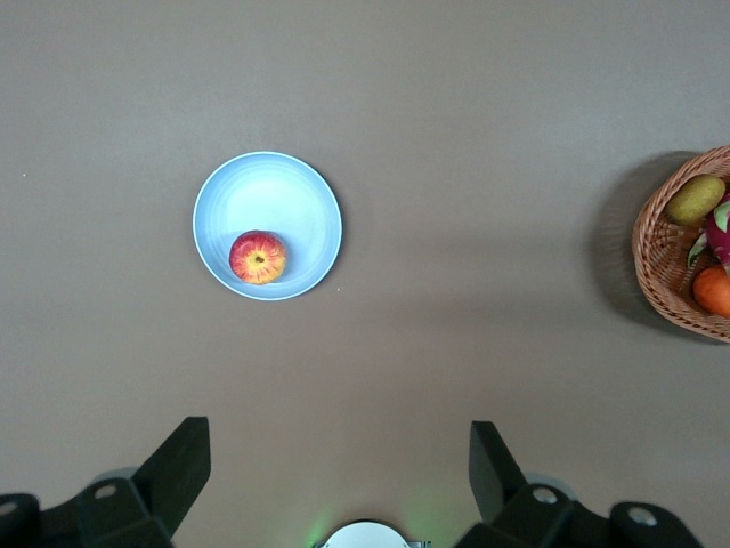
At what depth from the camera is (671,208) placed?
56.4 cm

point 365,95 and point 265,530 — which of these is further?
point 265,530

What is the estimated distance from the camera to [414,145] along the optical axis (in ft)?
1.957

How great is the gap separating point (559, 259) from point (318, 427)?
0.438m

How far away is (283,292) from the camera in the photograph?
61.7 cm

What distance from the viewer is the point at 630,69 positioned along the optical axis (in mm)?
579

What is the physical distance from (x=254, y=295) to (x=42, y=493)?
1.620 feet

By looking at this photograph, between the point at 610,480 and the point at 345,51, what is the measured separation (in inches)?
30.01

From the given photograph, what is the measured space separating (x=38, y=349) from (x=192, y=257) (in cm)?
27.9

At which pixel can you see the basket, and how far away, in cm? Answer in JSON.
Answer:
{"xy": [662, 267], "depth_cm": 61.7}

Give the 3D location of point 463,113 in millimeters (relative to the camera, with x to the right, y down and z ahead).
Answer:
(127, -221, 588)

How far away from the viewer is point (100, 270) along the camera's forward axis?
2.059 ft

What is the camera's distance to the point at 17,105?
1.904 feet

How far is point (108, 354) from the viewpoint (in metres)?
0.655

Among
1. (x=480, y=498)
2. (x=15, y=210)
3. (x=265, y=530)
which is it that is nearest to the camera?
(x=480, y=498)

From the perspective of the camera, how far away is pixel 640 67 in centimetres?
57.9

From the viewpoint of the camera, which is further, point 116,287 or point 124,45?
point 116,287

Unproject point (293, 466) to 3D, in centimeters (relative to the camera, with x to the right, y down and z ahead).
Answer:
(-11.9, 29.7, 69.7)
